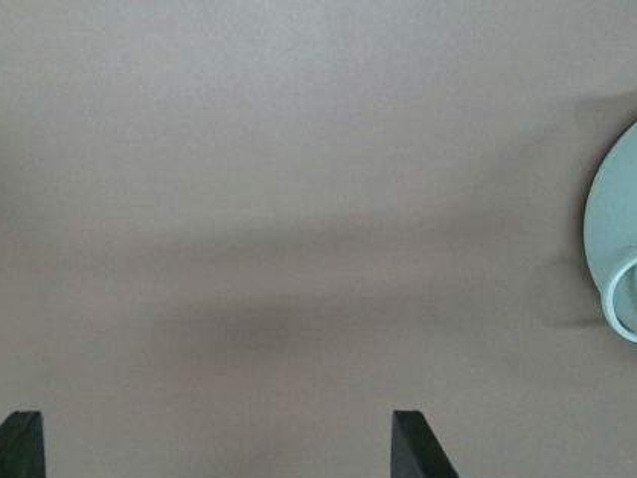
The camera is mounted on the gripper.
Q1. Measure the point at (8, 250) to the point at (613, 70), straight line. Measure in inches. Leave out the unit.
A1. 23

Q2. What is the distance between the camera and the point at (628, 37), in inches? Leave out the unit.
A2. 21

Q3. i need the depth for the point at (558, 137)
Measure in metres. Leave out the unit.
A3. 0.55

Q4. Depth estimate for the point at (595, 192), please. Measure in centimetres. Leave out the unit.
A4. 54

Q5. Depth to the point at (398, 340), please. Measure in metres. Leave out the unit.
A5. 0.59

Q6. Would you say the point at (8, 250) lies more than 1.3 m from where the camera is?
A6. no

